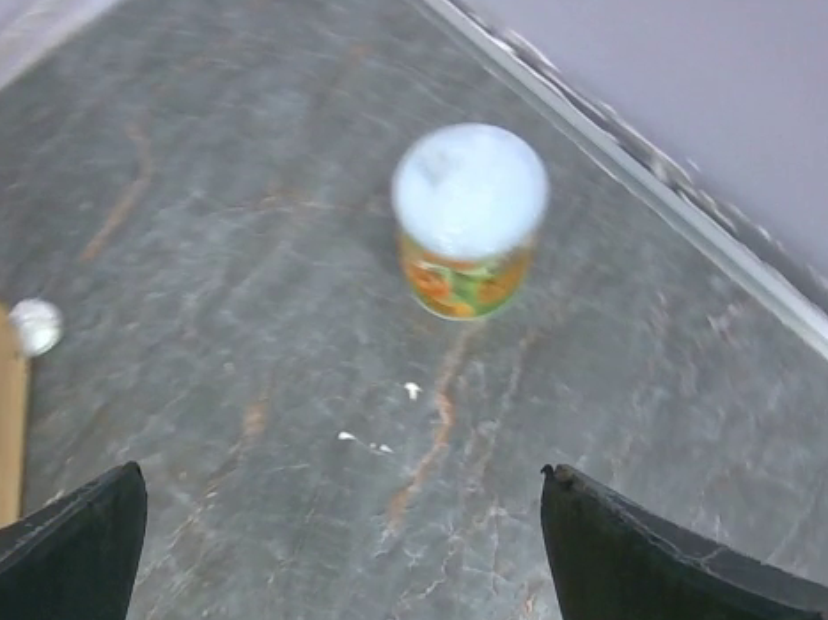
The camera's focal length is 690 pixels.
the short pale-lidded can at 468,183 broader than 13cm no
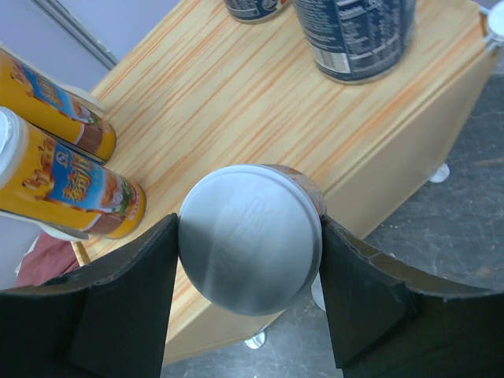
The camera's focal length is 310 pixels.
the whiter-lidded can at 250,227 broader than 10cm no
